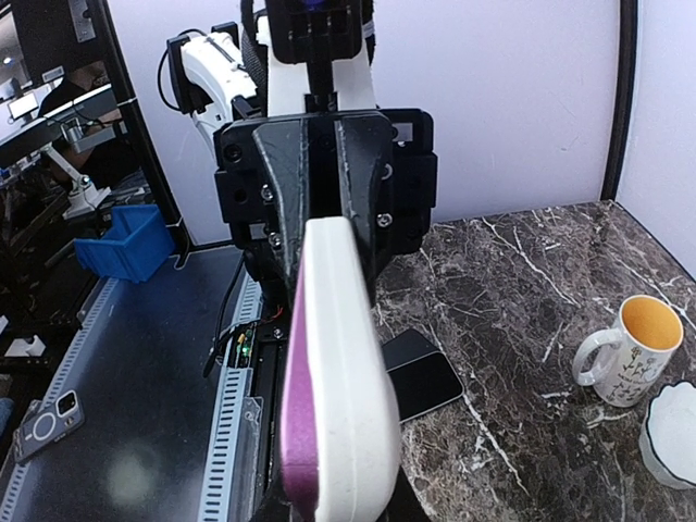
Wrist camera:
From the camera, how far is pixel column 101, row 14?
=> 47.8 cm.
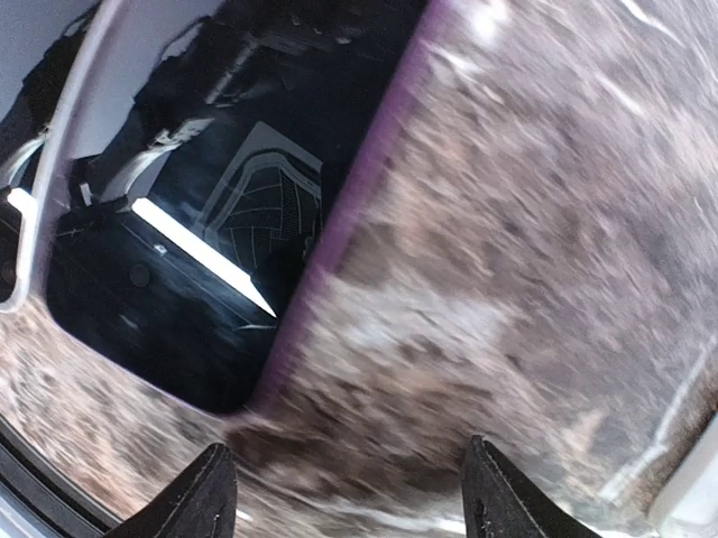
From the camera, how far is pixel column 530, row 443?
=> 9.4 cm.
